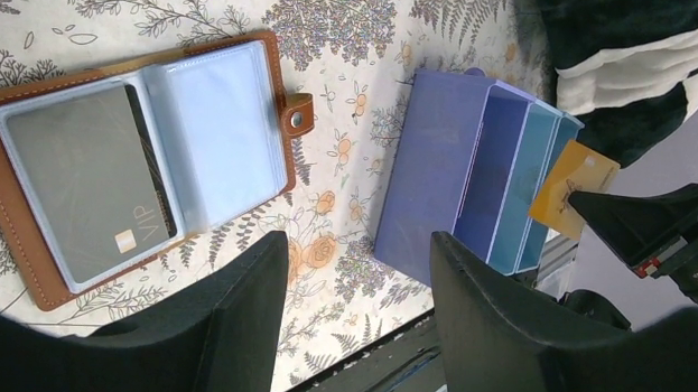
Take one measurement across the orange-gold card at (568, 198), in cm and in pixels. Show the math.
Actual span: about 8.5 cm
Opposite edges: (552, 228), (594, 151)
Span in pixels = sqrt((594 - 552)^2 + (228 - 151)^2) = 88 px
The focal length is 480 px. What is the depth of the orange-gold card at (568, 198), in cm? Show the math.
Distance = focal length * actual span / span in pixels = 480 * 8.5 / 88 = 46.4 cm
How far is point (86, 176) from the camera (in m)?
0.220
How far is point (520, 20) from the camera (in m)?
0.516
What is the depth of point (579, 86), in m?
0.565
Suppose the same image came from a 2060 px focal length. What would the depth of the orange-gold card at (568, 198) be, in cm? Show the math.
Distance = focal length * actual span / span in pixels = 2060 * 8.5 / 88 = 199.0 cm
